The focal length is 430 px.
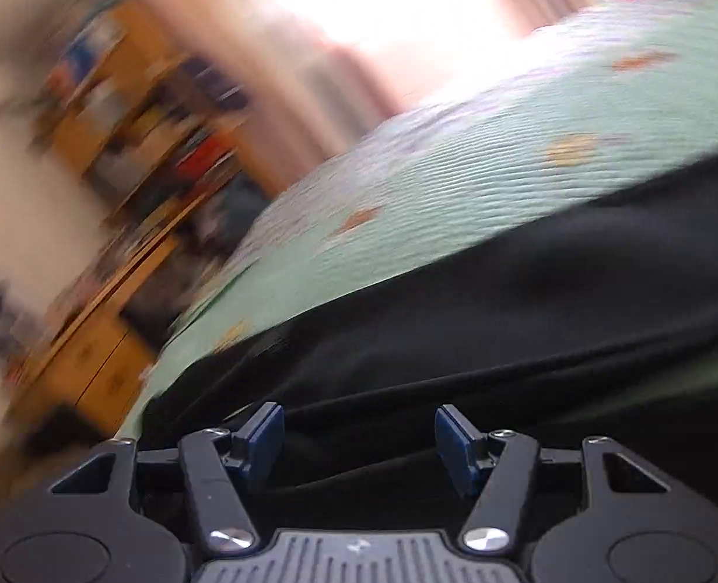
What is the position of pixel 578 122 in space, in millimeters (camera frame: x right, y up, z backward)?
(280, 220, -478)

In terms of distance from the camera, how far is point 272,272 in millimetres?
838

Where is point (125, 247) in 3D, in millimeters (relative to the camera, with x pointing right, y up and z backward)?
(-1255, 249, -2100)

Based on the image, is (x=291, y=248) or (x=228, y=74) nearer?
(x=291, y=248)

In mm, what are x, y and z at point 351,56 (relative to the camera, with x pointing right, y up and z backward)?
(-41, 1262, -2097)

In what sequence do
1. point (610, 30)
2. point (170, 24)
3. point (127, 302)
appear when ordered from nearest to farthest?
point (610, 30) → point (127, 302) → point (170, 24)

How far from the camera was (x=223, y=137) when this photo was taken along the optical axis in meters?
2.095

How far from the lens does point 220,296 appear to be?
97.3 cm

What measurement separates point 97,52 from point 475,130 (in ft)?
7.389

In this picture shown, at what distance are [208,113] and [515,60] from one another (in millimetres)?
1621

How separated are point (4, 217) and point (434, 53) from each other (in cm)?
245.9

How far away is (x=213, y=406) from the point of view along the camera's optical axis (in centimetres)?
46.9

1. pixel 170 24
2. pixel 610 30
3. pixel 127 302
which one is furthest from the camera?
pixel 170 24

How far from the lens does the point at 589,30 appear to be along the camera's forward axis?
2.754 ft

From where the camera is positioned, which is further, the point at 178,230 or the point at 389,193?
the point at 178,230

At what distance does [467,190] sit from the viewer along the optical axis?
53.4cm

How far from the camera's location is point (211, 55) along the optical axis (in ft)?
6.825

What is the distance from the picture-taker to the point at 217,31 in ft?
6.627

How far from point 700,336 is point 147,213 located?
2592 millimetres

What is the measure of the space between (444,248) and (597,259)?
197 mm

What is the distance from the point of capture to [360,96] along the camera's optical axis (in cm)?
218.9

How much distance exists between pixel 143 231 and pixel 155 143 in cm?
49.6

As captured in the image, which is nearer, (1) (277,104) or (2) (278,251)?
(2) (278,251)
